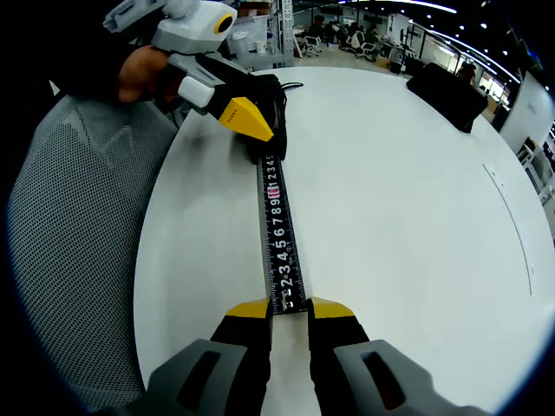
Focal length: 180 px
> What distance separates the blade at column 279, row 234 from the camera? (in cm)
14.0 centimetres.
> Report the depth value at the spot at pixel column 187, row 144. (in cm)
23.6 centimetres.
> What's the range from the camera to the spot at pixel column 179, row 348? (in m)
0.103 metres.
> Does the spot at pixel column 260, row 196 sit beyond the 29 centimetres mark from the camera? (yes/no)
No.
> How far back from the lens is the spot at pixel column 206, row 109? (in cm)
13.6 centimetres.
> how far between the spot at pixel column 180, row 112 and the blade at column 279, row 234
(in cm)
135.9 centimetres.
